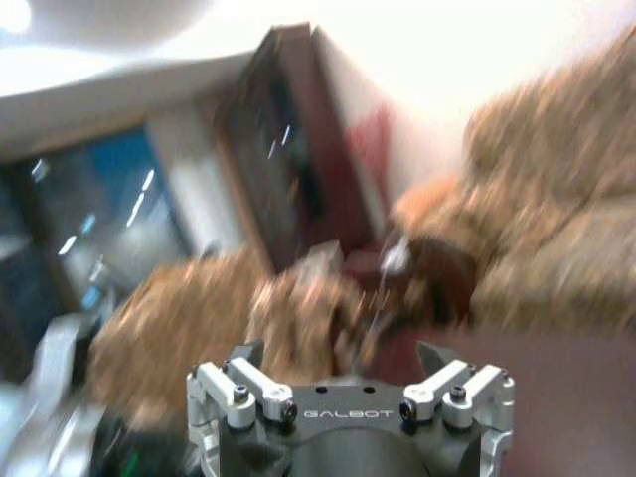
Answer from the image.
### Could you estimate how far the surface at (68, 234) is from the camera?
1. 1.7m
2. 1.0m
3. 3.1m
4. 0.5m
3

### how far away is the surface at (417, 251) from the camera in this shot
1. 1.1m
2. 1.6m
2

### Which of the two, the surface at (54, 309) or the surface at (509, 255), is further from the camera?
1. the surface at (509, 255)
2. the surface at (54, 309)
2

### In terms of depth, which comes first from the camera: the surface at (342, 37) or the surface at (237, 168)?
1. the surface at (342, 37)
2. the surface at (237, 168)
1

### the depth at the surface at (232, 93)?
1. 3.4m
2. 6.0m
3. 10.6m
1

